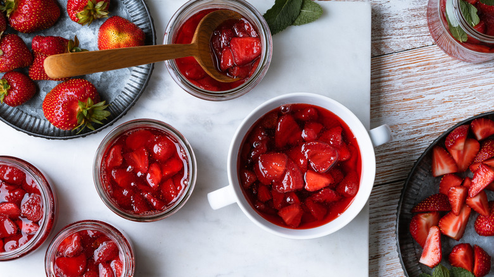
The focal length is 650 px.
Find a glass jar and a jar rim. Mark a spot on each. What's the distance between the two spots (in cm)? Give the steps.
Glass jar: pixel (147, 178), depth ≈ 52.0 cm
Jar rim: pixel (170, 132), depth ≈ 52.1 cm
Difference across the image ≈ 4.1 cm
Depth difference = 52.1 - 52.0 = 0.1 cm
Total distance = √(difference across the image² + depth difference²) = √(4.1² + 0.1²) = 4.1 cm
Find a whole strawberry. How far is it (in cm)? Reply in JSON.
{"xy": [74, 105], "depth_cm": 51.8}
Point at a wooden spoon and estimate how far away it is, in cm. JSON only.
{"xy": [145, 53], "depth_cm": 48.1}
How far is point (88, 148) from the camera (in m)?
0.542
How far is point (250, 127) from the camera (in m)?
0.506
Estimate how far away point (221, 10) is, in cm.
52.4
